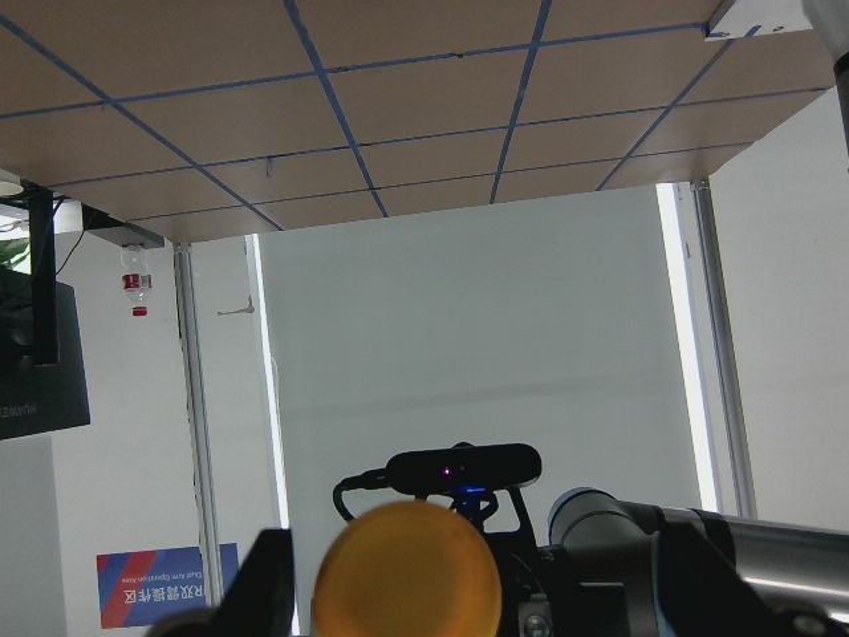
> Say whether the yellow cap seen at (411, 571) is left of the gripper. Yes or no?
yes
